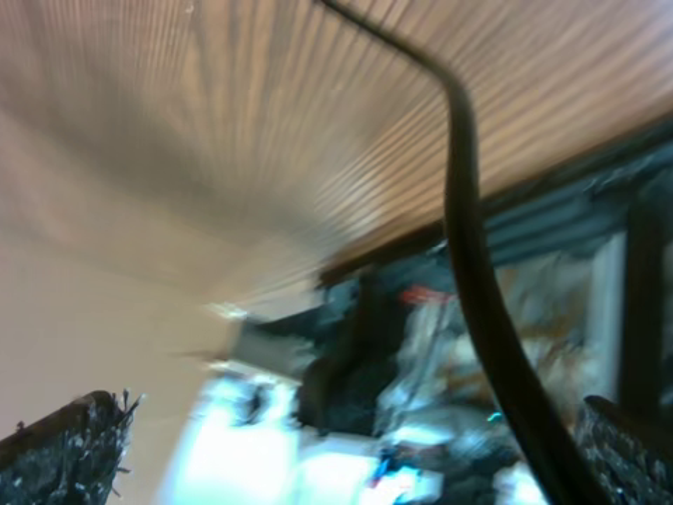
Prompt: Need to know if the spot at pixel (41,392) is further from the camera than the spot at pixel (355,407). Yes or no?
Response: yes

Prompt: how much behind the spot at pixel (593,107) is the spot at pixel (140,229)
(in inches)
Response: 15.5 inches

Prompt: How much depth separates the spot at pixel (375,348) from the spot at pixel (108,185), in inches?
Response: 3.7 inches

